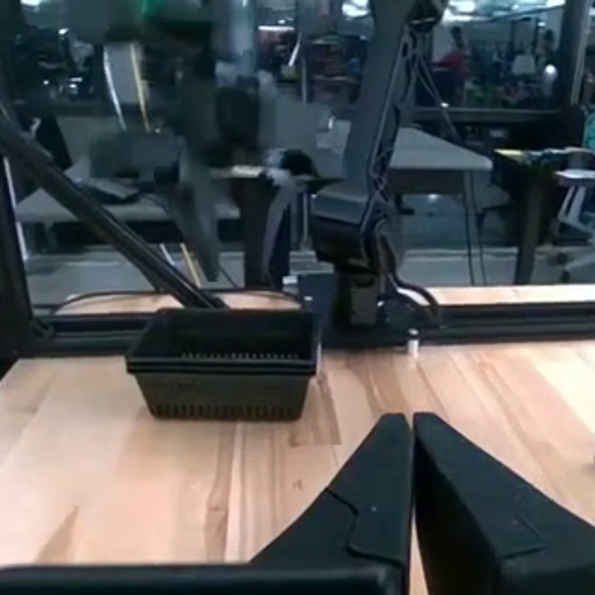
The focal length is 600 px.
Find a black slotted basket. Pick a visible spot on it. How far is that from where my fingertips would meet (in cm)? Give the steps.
Where the fingertips would meet: at (424, 440), depth ≈ 10.9 cm
Black slotted basket: at (227, 362), depth ≈ 49.5 cm
Ahead = object depth − fingertip depth = 49.5 − 10.9 = 38.6 cm
Right of the fingertips ≈ -12.4 cm
Down from the fingertips ≈ 0.2 cm
Distance = √(ahead² + right² + down²) = √(38.6² + (-12.4)² + 0.2²) = 40.5 cm
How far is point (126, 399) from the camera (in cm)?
54.6
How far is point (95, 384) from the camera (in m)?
0.569
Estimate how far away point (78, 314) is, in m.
0.693
